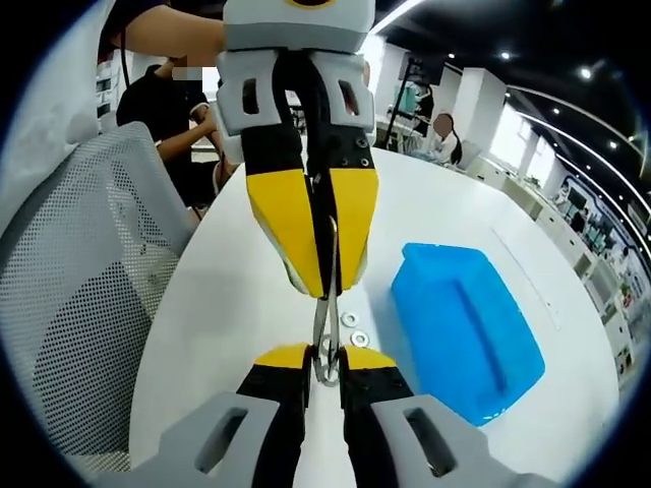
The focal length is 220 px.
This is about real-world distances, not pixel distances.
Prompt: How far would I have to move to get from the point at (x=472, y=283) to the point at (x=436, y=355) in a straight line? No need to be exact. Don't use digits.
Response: Thirteen centimetres

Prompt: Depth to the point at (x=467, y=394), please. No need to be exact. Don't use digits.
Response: Thirteen centimetres

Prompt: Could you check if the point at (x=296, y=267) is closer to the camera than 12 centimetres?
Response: Yes

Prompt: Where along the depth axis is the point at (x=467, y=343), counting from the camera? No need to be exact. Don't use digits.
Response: Seventeen centimetres

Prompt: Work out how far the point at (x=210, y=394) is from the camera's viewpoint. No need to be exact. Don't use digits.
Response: Eleven centimetres

